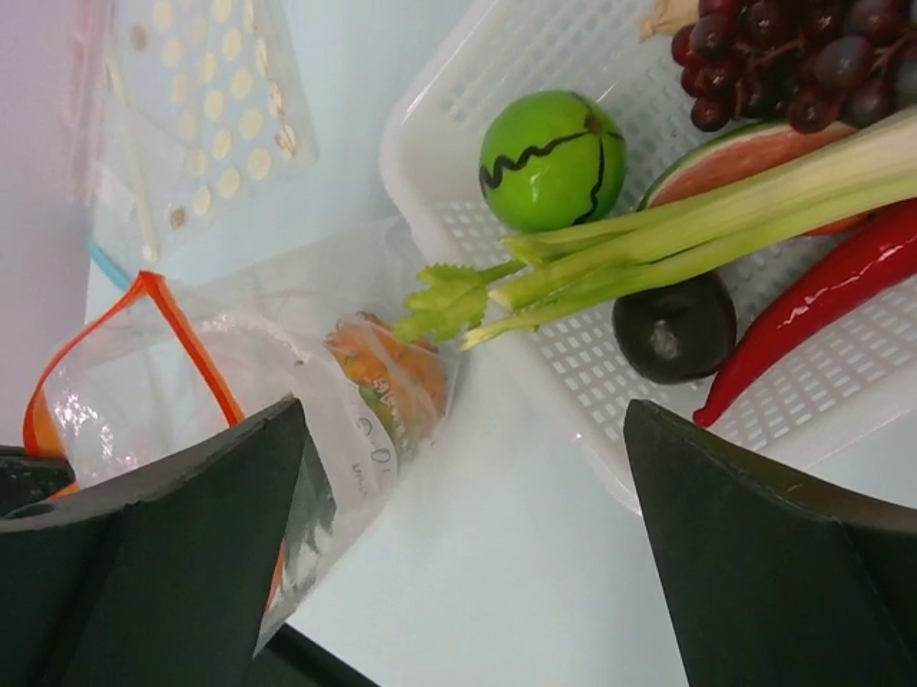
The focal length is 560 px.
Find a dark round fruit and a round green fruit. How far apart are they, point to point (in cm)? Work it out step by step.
Dark round fruit: at (674, 327), depth ≈ 29.1 cm
Round green fruit: at (552, 158), depth ≈ 28.8 cm
Gap in the image plane ≈ 10.9 cm
Depth gap = 29.1 - 28.8 = 0.3 cm
Distance = √(gap in the image plane² + depth gap²) = √(10.9² + 0.3²) = 10.9 cm
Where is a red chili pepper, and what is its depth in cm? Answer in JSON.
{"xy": [817, 308], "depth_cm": 28.3}
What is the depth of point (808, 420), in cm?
23.4
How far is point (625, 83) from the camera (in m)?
0.34
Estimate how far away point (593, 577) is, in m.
0.37
